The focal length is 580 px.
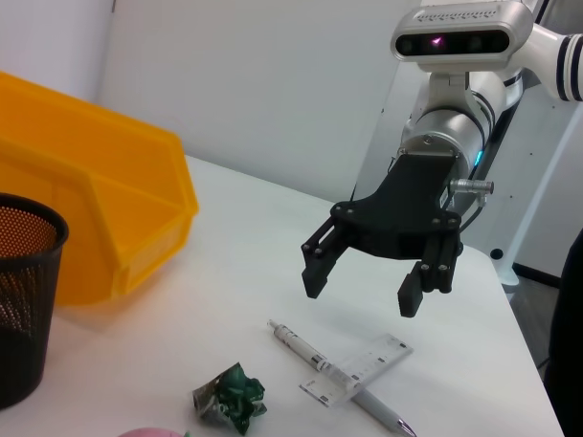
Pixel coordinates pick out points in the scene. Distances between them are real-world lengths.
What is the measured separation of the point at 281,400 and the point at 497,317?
326 millimetres

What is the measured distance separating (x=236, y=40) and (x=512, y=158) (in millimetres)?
1421

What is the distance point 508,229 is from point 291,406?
184.3 cm

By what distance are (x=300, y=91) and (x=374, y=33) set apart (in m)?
0.128

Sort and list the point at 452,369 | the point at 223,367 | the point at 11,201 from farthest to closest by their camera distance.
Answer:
the point at 452,369 → the point at 223,367 → the point at 11,201

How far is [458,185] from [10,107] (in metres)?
0.399

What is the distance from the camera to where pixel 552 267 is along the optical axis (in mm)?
2938

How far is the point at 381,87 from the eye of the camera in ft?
2.666

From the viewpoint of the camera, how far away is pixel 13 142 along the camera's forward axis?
0.400 metres

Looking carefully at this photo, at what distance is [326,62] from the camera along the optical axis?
0.814m

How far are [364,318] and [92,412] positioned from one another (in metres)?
0.277

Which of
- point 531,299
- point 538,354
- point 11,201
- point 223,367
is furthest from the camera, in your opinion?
point 531,299

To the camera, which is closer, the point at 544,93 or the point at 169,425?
the point at 169,425

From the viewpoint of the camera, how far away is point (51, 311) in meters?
0.355

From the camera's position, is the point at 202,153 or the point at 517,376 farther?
the point at 202,153

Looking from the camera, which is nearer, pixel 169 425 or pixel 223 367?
pixel 169 425

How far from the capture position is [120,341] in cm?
43.0

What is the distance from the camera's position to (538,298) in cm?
278.2

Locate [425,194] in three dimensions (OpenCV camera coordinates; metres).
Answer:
(0.093, -0.017, 0.405)

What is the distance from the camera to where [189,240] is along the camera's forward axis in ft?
2.000

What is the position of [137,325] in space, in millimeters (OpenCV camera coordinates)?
(-119, 83, 453)

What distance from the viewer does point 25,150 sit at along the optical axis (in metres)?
0.398

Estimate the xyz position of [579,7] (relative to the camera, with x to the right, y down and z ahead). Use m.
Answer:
(0.878, -0.646, 1.798)
